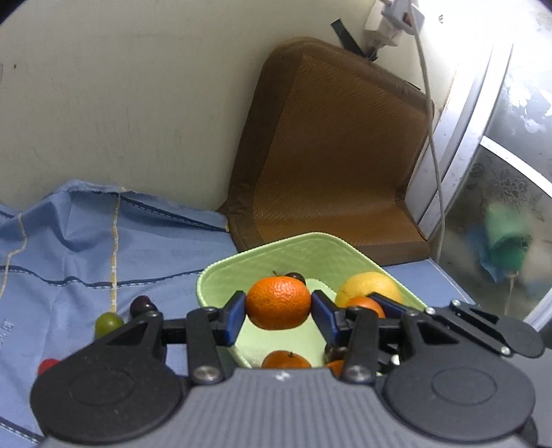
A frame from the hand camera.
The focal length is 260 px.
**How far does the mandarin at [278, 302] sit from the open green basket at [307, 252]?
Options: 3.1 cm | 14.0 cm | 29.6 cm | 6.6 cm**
14.0 cm

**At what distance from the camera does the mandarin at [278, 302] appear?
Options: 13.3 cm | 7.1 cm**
13.3 cm

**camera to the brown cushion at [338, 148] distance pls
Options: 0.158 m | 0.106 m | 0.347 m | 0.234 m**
0.347 m

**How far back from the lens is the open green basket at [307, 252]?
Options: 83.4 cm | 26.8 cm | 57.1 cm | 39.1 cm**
26.8 cm

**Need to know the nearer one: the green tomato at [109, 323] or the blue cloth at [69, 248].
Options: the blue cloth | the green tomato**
the green tomato

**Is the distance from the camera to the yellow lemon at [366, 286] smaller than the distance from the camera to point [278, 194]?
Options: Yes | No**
Yes

